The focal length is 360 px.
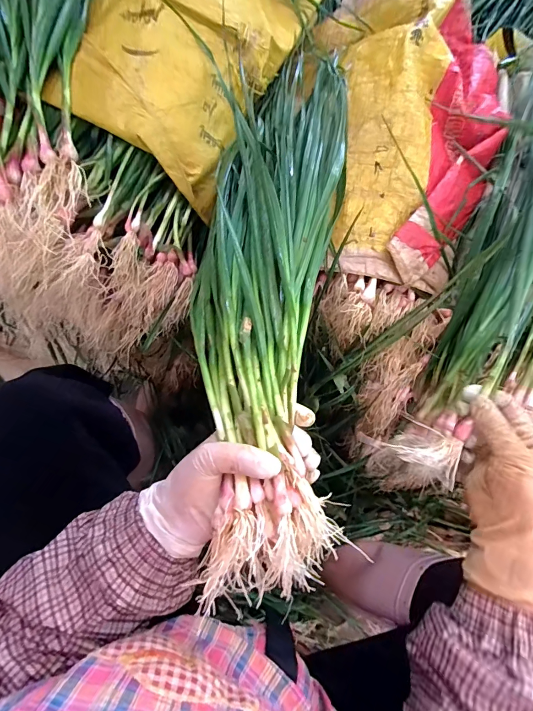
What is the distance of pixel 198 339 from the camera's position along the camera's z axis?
37.2 cm

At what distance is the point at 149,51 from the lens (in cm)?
43.4

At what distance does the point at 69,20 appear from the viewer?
44.2cm

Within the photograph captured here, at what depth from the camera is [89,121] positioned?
0.429 m

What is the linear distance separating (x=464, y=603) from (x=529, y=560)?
0.070 metres

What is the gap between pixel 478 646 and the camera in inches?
11.34

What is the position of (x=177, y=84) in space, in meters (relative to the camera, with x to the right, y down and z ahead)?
(-0.108, -0.328, 0.439)

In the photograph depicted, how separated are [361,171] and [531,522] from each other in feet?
1.351

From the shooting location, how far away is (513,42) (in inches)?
22.34

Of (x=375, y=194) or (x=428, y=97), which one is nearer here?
(x=375, y=194)

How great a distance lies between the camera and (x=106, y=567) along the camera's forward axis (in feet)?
0.923

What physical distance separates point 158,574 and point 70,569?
0.079 metres

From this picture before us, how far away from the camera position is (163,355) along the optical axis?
22.49 inches

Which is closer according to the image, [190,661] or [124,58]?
[190,661]

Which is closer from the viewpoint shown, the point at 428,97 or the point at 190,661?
the point at 190,661

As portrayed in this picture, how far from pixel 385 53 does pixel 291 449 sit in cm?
53.7

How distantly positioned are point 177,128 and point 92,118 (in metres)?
0.096

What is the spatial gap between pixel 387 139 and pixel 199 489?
18.12 inches

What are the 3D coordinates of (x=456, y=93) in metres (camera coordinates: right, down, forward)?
(0.248, -0.342, 0.474)

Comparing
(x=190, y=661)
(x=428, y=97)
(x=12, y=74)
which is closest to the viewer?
(x=190, y=661)

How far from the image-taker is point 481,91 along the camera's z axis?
0.499 m

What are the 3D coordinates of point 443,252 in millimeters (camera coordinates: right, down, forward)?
(222, -128, 454)

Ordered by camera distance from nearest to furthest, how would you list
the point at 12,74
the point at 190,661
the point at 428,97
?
the point at 190,661, the point at 12,74, the point at 428,97
